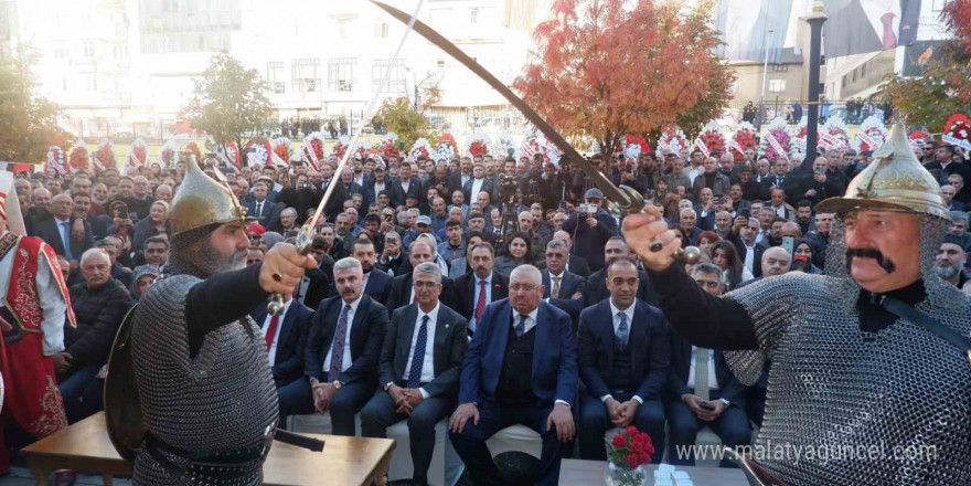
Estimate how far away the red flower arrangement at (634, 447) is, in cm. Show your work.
Edge pixels: (608, 450), (654, 450)
Physical span: about 26.5 cm
Apparent span = 654 - 608 = 46 px
Focal length: about 670 px
Depth = focal length * physical span / apparent span = 670 * 26.5 / 46 = 386.0 cm
